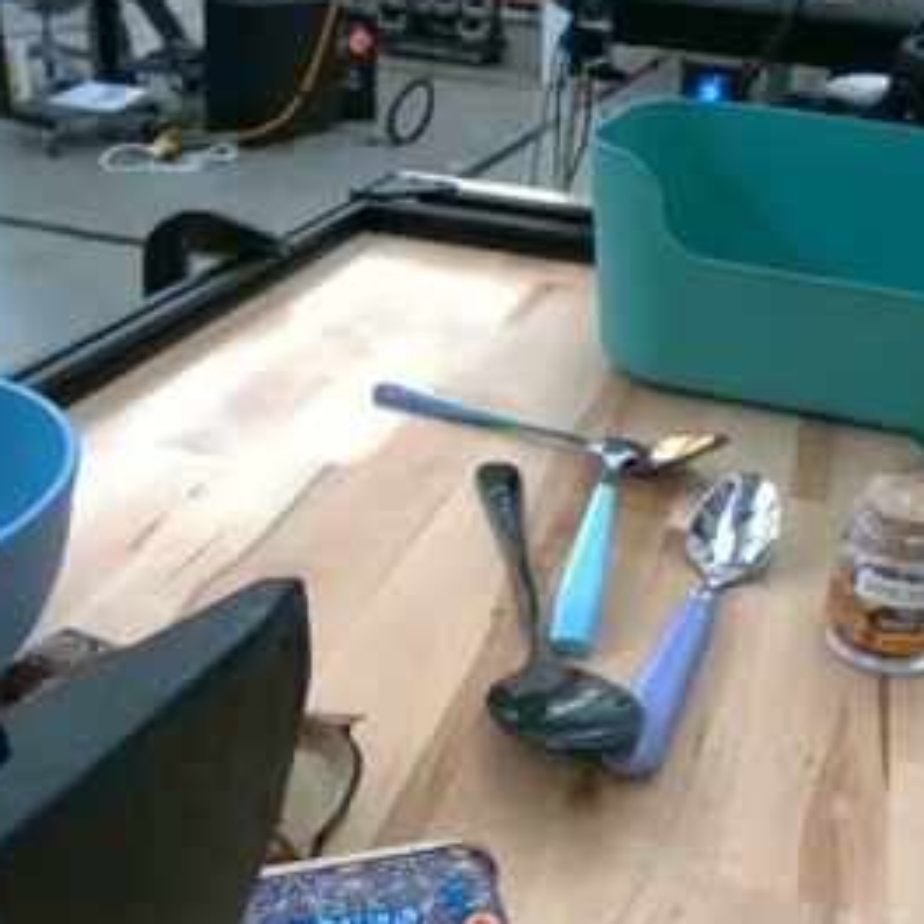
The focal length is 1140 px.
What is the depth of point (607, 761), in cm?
31.6
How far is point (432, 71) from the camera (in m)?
4.942
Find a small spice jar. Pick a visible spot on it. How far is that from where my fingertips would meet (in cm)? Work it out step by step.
Where the fingertips would meet: at (689, 624), depth ≈ 11.0 cm
Small spice jar: at (897, 568), depth ≈ 35.7 cm
Ahead = object depth - fingertip depth = 35.7 - 11.0 = 24.7 cm
Right of the fingertips ≈ 8.8 cm
Down from the fingertips ≈ 2.6 cm
Distance = √(ahead² + right² + down²) = √(24.7² + 8.8² + 2.6²) = 26.3 cm
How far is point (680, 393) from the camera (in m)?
0.568
